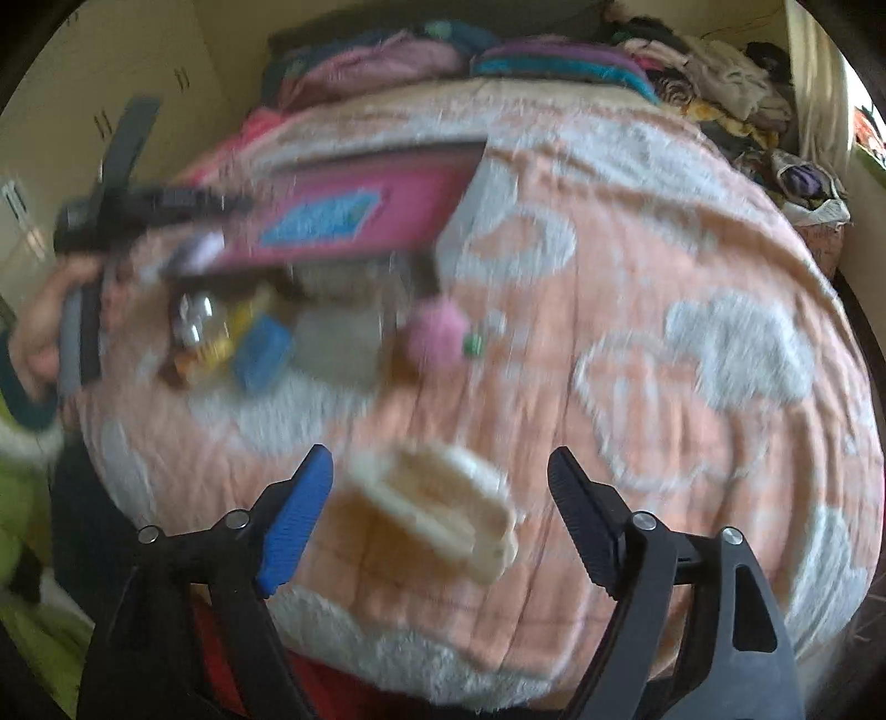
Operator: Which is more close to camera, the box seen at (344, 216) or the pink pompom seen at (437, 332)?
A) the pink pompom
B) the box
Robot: A
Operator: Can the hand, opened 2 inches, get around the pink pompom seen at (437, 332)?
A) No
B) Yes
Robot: B
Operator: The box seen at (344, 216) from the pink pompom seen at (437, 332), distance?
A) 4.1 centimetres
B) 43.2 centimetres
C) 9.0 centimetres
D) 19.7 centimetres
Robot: D
